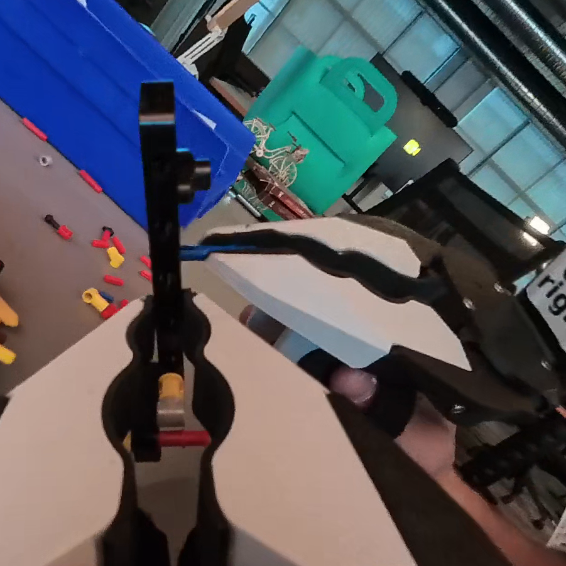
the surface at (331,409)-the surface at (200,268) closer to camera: the surface at (331,409)
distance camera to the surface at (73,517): 2.5 inches
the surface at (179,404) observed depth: 5.3 inches
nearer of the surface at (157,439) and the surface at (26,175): the surface at (157,439)
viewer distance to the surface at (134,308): 4.6 inches
